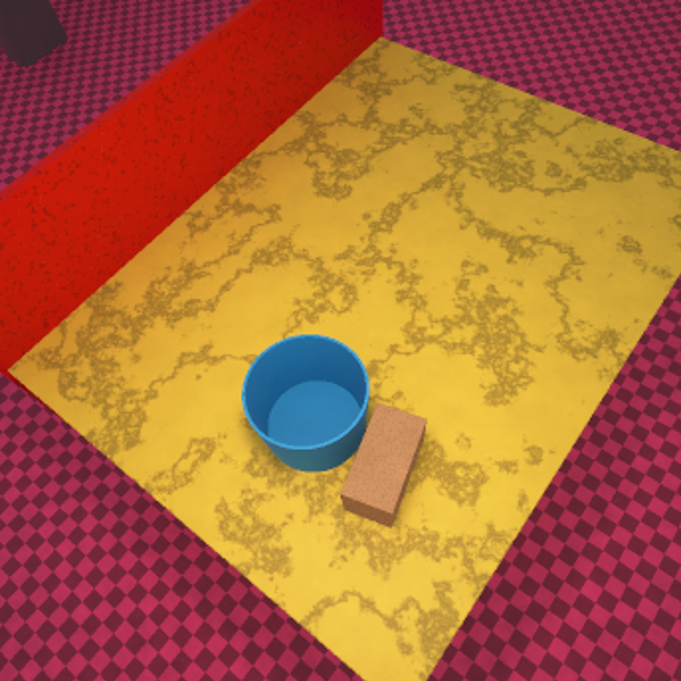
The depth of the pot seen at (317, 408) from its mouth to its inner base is 137 millimeters.
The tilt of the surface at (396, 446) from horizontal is 0 deg.
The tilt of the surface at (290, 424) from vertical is 90 deg.
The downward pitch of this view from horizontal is 58 deg.
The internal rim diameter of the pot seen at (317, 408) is 191 millimeters.
